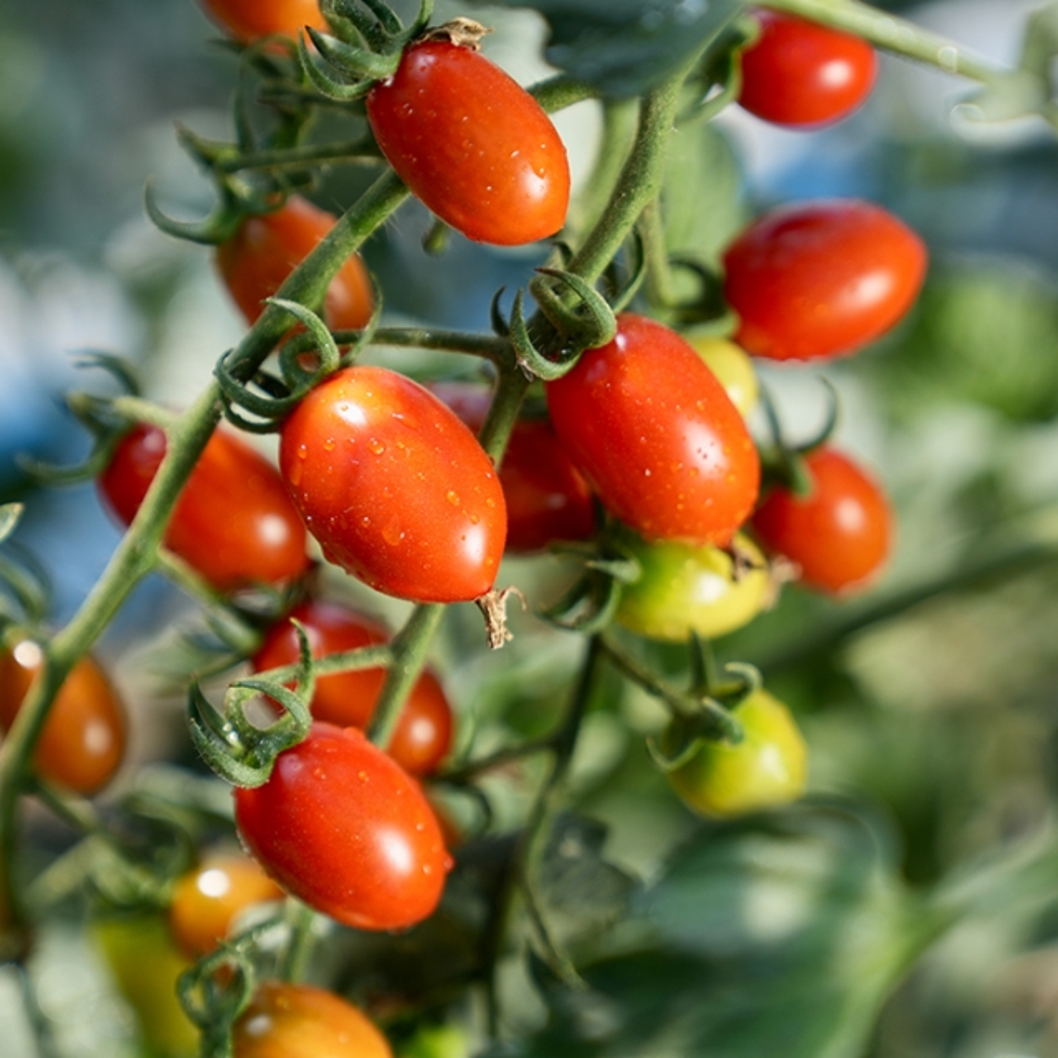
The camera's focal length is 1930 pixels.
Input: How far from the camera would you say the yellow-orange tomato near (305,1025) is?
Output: The yellow-orange tomato near (305,1025) sits about 28.9 cm away.
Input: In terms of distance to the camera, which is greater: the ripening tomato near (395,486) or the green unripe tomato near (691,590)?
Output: The green unripe tomato, I'd say.
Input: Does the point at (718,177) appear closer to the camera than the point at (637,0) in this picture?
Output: No
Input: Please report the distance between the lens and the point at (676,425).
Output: 27.1 cm, roughly.
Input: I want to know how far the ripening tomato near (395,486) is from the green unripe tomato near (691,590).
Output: About 6.3 cm apart.
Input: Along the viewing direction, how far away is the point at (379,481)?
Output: The point at (379,481) sits about 26.1 cm away.
